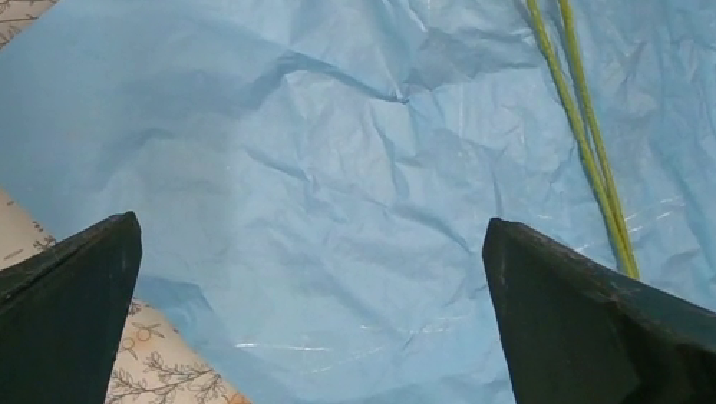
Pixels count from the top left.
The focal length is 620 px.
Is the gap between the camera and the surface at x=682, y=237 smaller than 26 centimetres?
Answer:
no
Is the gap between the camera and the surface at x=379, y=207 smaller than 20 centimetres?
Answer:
no
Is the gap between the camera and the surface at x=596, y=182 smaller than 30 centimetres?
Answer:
no
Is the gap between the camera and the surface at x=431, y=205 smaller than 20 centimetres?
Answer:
no
